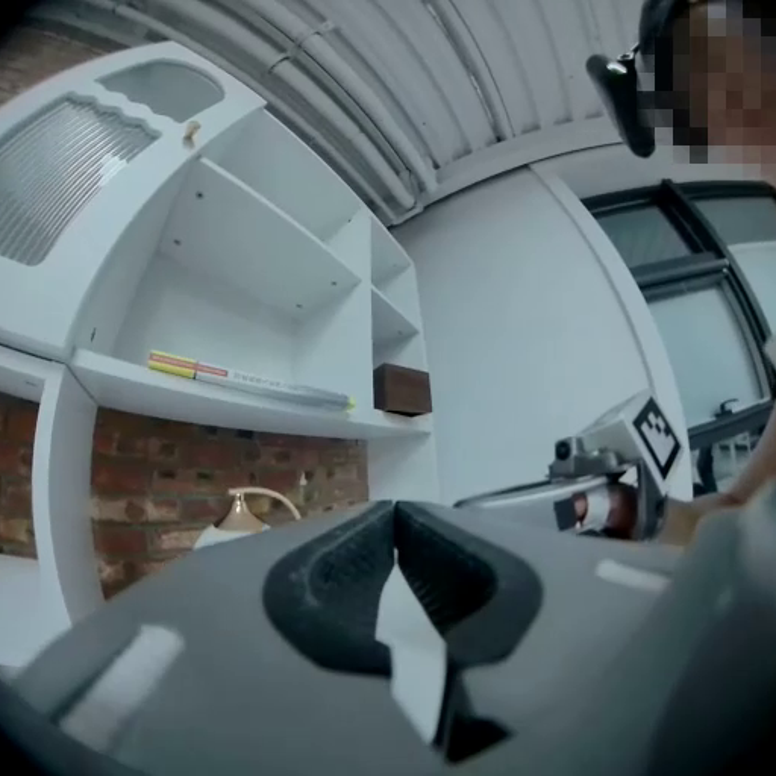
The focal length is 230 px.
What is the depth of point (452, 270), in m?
1.10
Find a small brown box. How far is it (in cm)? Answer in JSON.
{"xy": [402, 388], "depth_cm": 47.2}
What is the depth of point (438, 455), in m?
0.91
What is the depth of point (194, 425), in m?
0.40
